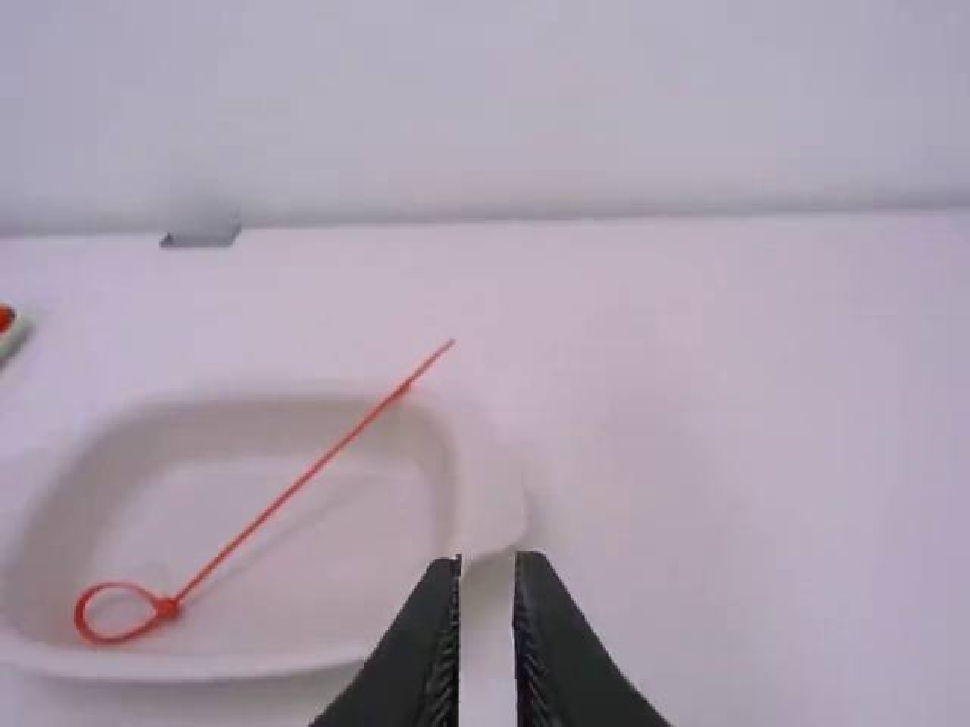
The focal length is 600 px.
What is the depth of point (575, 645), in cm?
6.4
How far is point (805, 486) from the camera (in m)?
0.304
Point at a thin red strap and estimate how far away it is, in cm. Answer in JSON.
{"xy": [167, 606], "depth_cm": 25.2}
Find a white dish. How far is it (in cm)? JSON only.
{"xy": [143, 500], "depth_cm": 29.7}
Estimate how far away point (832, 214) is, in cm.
54.7
